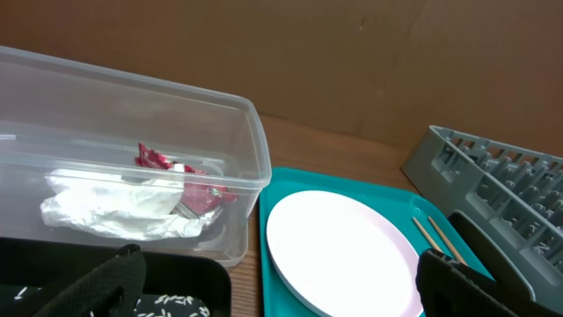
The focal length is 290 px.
1. How far must I push the gripper forward so the fingertips line up with the white tissue (millimetres)?
around 132 millimetres
2. Measure the sideways offset of the white tissue from the jaws. Answer in millimetres.
left by 149 millimetres
